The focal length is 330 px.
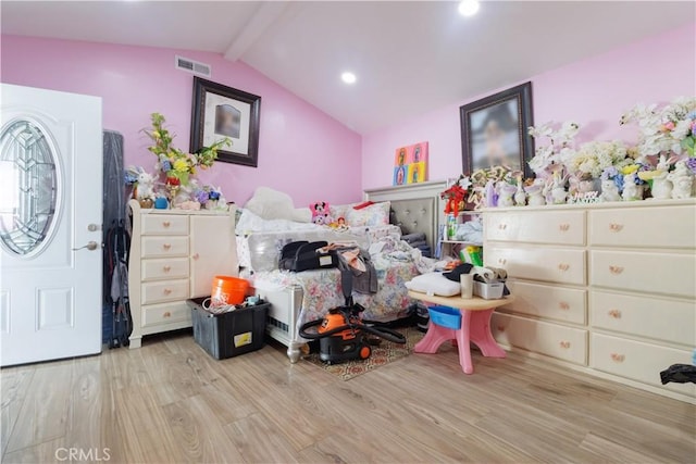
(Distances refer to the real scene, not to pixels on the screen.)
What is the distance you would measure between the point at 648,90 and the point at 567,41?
66cm

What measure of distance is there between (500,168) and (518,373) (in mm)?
1758

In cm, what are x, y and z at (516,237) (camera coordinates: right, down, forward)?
(124, 4, 240)

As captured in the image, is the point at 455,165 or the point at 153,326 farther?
the point at 455,165

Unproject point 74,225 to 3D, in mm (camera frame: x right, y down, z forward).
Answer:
(-1928, -46, 2293)

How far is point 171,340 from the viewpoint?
2680 millimetres

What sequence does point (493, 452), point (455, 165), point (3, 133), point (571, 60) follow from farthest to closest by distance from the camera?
point (455, 165), point (571, 60), point (3, 133), point (493, 452)

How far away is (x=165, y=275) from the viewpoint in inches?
103

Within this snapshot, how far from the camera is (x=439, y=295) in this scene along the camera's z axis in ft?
7.02

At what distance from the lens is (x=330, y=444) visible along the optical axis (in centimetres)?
137

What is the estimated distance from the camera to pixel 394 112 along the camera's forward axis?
389 cm

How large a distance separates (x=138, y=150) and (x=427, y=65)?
9.14ft

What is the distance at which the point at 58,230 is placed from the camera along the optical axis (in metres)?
2.26

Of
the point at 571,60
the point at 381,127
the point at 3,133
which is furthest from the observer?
the point at 381,127

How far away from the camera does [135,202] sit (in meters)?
2.50

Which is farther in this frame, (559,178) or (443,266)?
(443,266)

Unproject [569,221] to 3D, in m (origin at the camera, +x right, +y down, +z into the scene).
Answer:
(1.45, -0.07, 2.14)

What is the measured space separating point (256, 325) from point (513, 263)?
6.48 ft

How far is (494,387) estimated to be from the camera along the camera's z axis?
188cm

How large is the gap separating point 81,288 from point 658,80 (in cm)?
425

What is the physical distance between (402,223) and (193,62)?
2765 millimetres

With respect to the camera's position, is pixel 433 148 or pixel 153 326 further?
pixel 433 148

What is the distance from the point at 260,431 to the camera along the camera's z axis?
1461 millimetres
